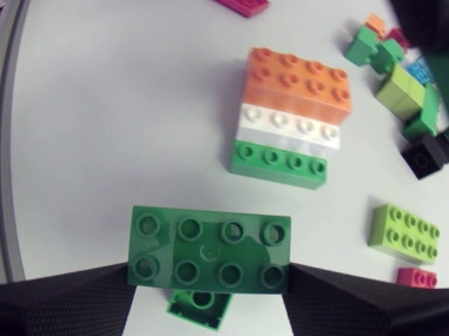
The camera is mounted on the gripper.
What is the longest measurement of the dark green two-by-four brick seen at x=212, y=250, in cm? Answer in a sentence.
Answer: The length of the dark green two-by-four brick seen at x=212, y=250 is about 6.8 centimeters.
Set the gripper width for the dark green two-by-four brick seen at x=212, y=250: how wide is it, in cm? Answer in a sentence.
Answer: The real-world width of the dark green two-by-four brick seen at x=212, y=250 is close to 3.3 centimeters.
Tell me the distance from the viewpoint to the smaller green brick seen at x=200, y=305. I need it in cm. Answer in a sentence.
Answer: The camera is separated from the smaller green brick seen at x=200, y=305 by 14.1 centimeters.
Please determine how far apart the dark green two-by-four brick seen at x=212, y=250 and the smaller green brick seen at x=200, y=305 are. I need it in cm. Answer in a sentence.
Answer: Measured point to point, the dark green two-by-four brick seen at x=212, y=250 and the smaller green brick seen at x=200, y=305 are 5.0 centimeters apart.
